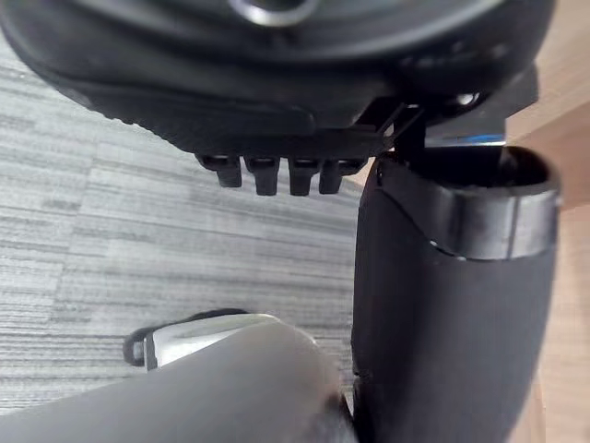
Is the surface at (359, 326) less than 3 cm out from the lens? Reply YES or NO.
NO
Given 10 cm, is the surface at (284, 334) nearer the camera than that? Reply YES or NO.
NO
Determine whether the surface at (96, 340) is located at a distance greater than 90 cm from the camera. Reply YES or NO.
NO
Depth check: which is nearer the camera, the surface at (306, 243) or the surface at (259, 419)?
the surface at (259, 419)
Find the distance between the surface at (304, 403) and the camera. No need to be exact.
8 cm
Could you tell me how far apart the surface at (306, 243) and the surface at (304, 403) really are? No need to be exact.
50 cm
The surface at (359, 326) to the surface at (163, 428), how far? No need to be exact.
5 cm
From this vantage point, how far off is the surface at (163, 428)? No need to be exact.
7 cm
